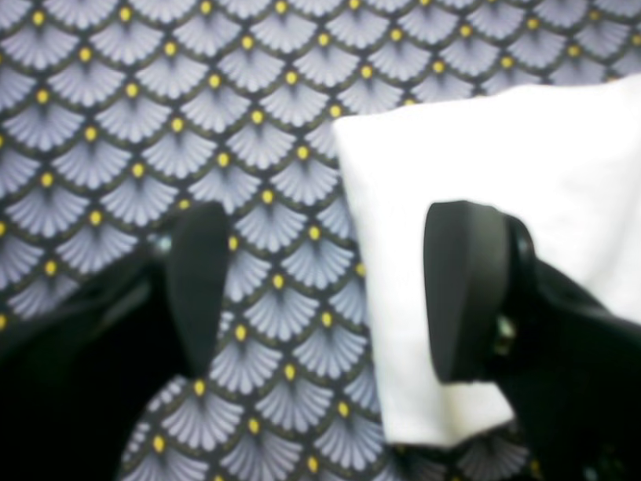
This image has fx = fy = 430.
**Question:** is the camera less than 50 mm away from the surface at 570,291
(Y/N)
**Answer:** N

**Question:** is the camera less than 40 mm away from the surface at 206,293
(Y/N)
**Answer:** N

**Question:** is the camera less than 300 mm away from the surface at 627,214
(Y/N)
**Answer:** Y

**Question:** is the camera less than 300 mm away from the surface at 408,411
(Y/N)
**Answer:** Y

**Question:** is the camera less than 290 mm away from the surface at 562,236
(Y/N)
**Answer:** Y

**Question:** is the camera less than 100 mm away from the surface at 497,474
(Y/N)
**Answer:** N

